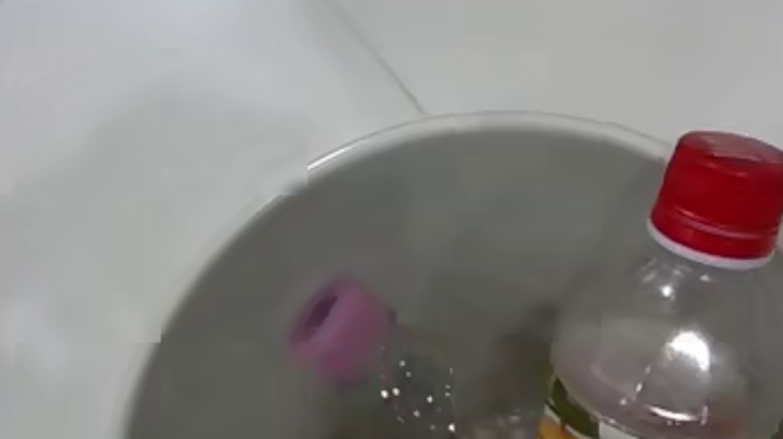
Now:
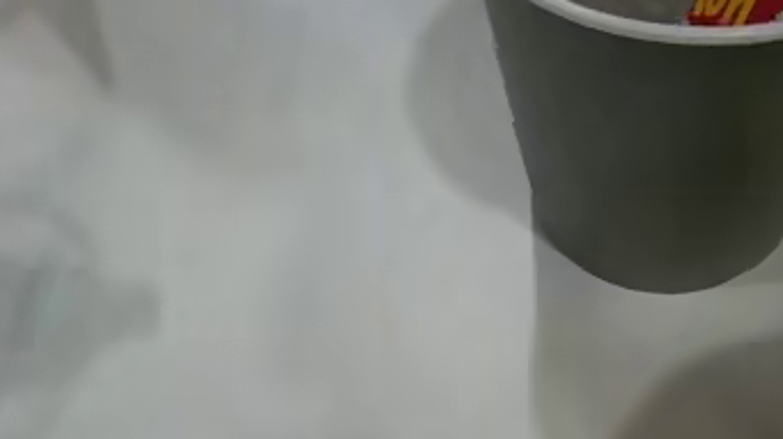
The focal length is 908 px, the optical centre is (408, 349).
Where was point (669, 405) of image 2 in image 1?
out of view
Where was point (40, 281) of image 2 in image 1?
out of view
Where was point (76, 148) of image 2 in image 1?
out of view
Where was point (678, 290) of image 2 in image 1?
out of view
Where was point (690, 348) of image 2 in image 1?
out of view
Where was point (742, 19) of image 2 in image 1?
out of view
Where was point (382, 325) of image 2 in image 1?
out of view
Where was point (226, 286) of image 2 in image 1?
out of view
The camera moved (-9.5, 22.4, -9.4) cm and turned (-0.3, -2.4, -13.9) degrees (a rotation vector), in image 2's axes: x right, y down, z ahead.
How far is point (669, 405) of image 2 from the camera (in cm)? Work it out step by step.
In image 1: out of view, so can't triangulate
Estimated depth ≈ 47.9 cm
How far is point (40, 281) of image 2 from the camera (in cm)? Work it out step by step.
In image 1: out of view, so can't triangulate
Estimated depth ≈ 57.7 cm
